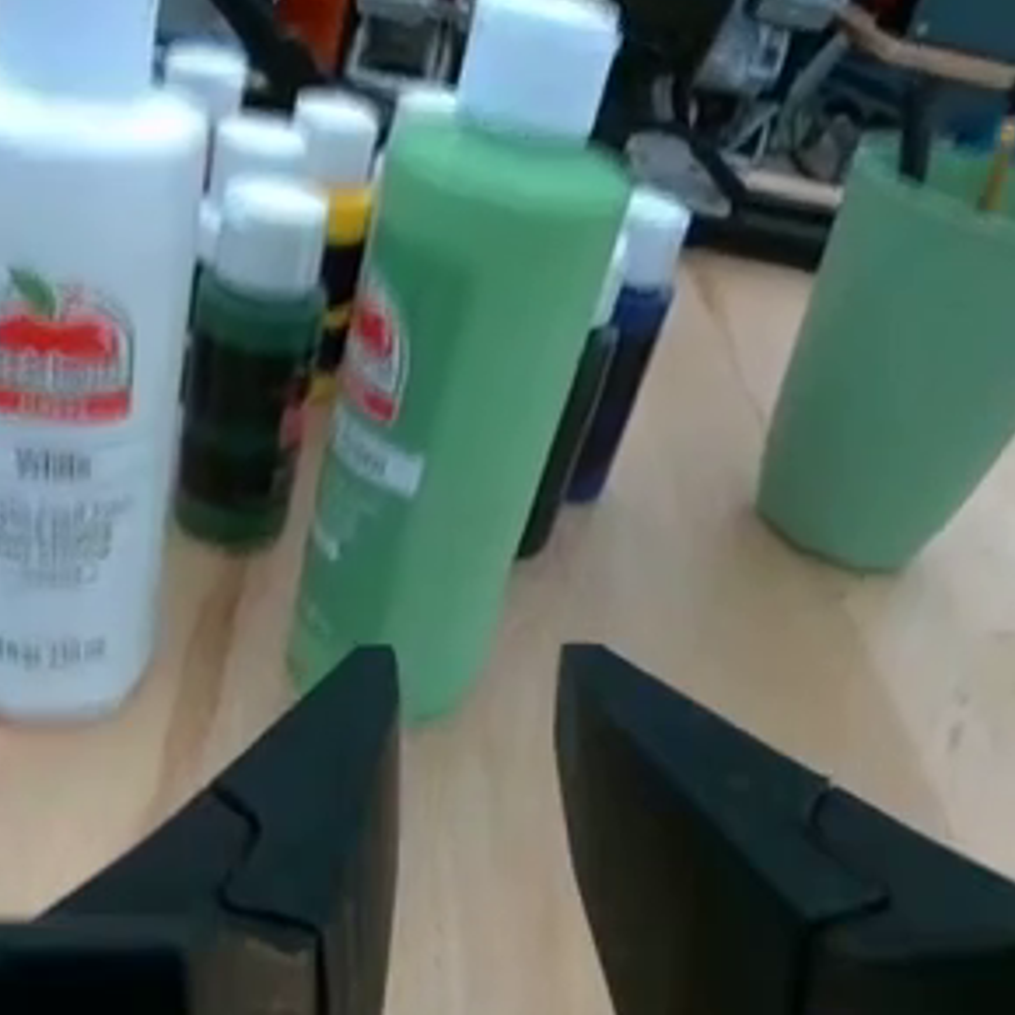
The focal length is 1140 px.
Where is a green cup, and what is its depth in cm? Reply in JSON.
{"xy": [960, 299], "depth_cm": 30.9}
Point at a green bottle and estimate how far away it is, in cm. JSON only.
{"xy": [502, 194], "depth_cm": 20.5}
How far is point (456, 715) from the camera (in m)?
0.286
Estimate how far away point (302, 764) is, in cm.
7.8
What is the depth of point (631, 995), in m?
0.084
